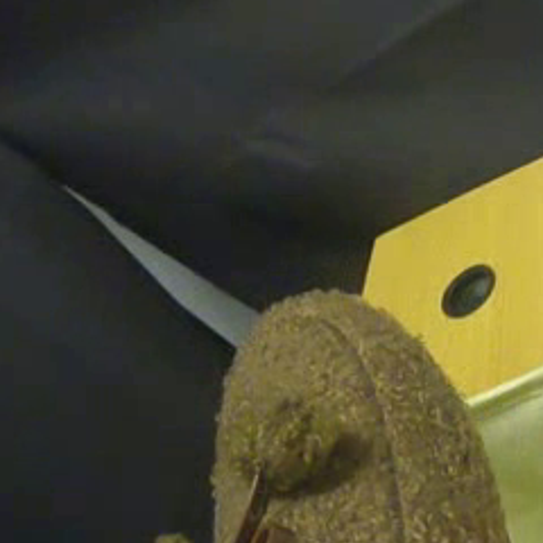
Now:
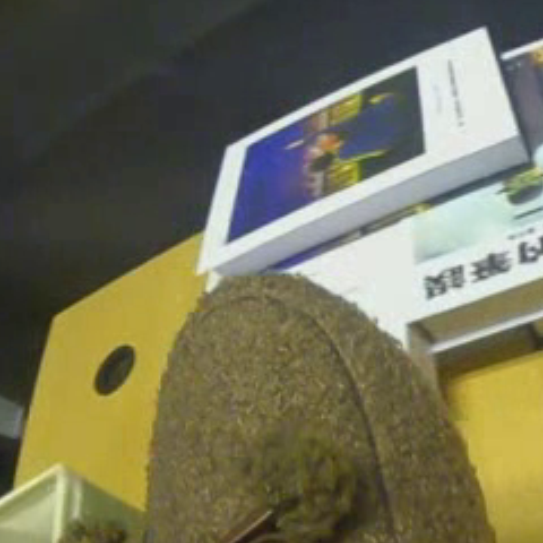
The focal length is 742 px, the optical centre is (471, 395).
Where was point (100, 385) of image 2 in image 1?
[450, 308]
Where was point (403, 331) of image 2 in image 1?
out of view
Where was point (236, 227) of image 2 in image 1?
out of view
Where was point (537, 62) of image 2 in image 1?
out of view
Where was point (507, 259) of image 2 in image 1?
out of view
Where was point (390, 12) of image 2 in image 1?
out of view
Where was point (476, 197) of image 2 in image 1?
out of view
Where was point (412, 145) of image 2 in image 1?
out of view
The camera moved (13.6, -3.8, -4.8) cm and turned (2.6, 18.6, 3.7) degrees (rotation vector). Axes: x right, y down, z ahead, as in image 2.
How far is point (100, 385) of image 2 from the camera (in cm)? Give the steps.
Same point in image 1: (450, 308)
Lens distortion: too large to triangulate
Depth ≈ 64.4 cm
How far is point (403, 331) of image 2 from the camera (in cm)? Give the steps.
Same point in image 1: out of view, so can't triangulate
Depth ≈ 39.4 cm
